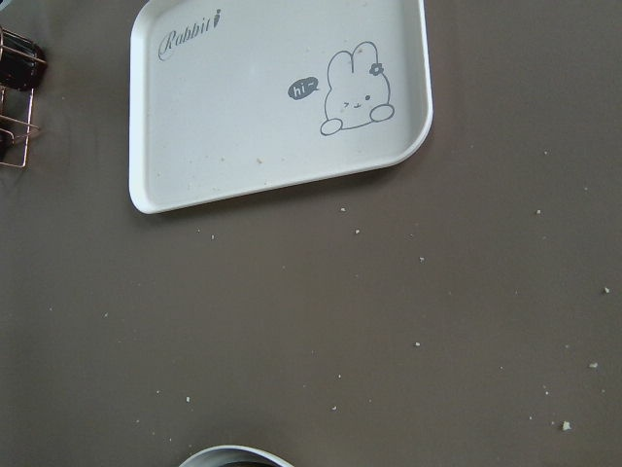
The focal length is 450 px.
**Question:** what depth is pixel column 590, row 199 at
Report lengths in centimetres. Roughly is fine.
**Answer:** about 25cm

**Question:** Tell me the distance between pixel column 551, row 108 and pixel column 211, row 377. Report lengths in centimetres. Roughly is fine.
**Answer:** about 32cm

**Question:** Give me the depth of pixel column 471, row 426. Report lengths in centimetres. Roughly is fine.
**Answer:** about 27cm

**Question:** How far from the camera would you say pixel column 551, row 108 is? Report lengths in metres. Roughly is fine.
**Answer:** about 0.26m

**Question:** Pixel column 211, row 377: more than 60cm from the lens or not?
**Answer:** no

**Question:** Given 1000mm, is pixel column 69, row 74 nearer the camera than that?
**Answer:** yes

